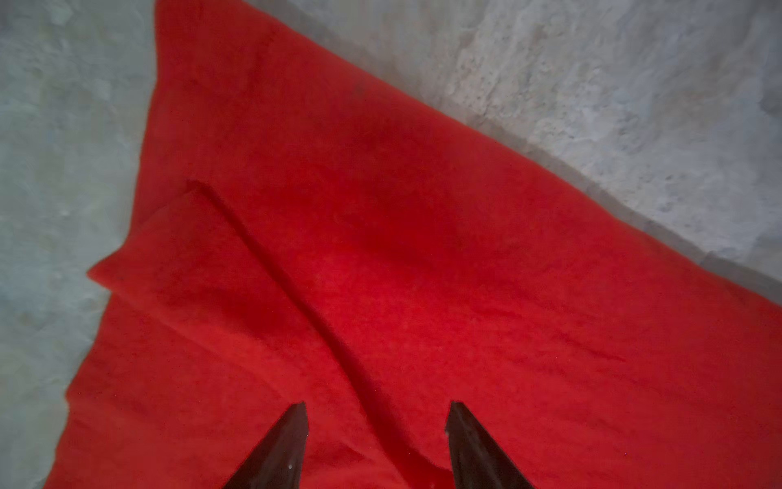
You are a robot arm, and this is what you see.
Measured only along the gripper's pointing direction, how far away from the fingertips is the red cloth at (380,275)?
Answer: 4.6 cm
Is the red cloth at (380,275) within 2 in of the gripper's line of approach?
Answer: Yes
